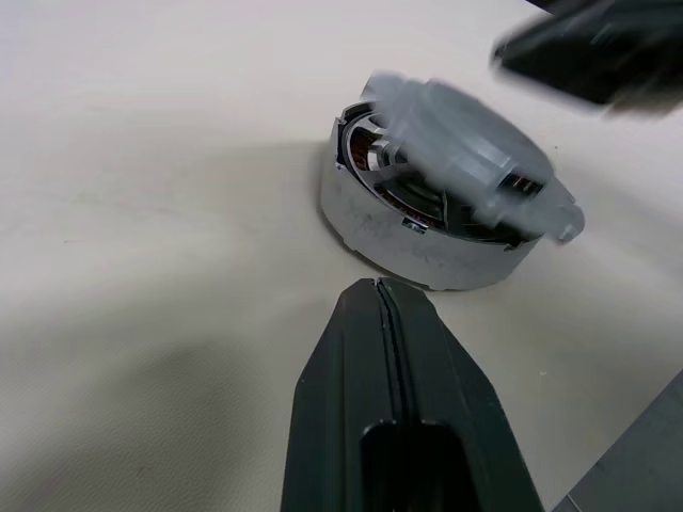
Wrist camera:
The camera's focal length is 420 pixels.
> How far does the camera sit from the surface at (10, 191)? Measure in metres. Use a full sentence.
The surface at (10, 191) sits 0.131 m from the camera.
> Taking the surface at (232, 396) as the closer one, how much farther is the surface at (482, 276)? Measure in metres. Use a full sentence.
The depth offset of the surface at (482, 276) relative to the surface at (232, 396) is 0.044 m.
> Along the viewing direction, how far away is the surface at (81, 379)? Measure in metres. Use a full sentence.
Measured from the camera, the surface at (81, 379) is 0.098 m away.
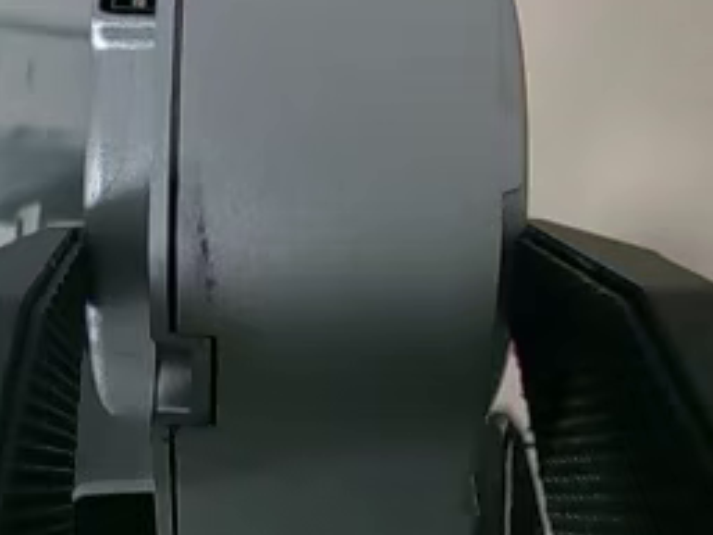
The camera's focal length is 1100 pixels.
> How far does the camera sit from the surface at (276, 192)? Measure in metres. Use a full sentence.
The surface at (276, 192) sits 0.088 m from the camera.
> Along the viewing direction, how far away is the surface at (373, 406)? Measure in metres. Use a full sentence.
Measured from the camera, the surface at (373, 406) is 0.094 m away.
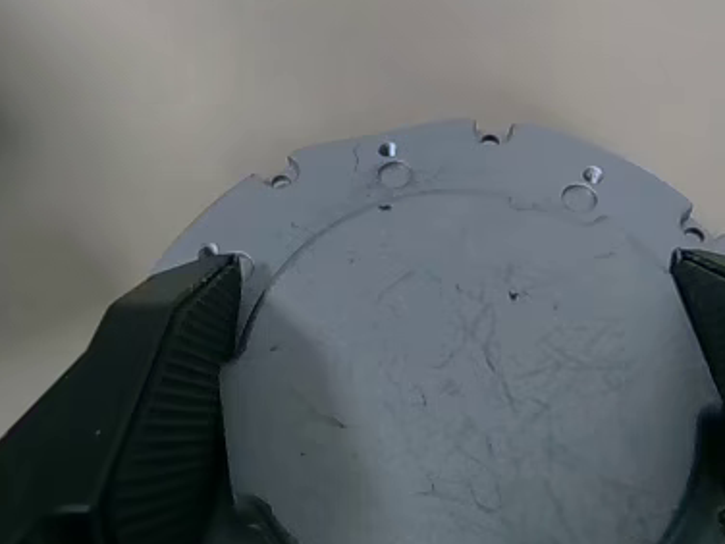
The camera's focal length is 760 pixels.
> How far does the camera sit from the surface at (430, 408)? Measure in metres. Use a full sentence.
The surface at (430, 408) sits 0.086 m from the camera.
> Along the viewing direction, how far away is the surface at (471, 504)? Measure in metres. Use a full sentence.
Measured from the camera, the surface at (471, 504) is 0.081 m away.
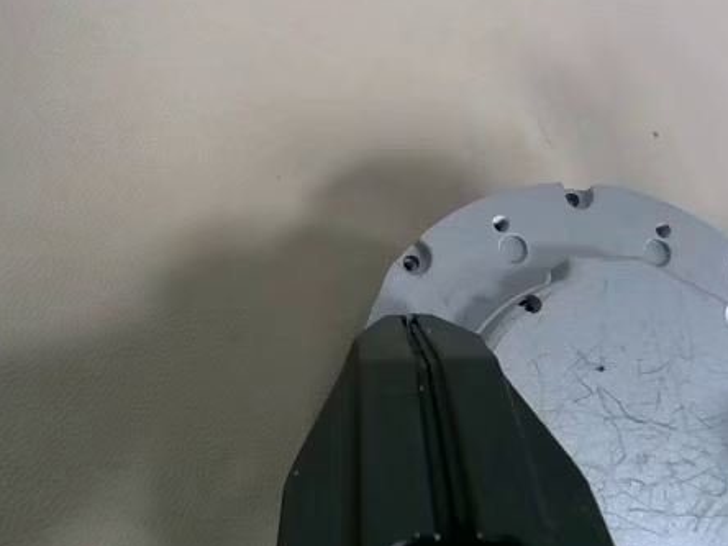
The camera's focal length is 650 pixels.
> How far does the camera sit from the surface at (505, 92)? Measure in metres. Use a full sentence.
The surface at (505, 92) sits 0.189 m from the camera.
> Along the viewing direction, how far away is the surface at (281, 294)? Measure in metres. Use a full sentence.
Measured from the camera, the surface at (281, 294) is 0.124 m away.
